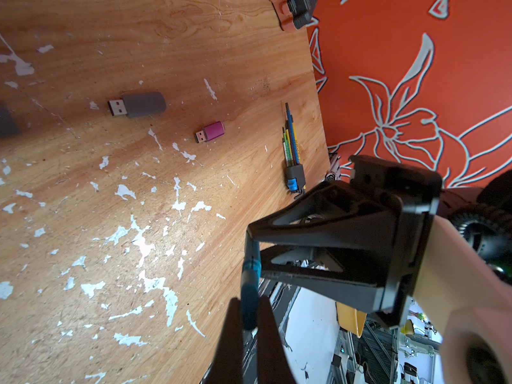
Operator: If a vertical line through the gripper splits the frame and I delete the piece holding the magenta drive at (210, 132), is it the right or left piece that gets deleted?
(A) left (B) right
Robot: A
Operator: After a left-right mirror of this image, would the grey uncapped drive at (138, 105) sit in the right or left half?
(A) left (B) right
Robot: B
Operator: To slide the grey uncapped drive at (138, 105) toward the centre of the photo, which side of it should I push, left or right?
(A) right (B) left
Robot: B
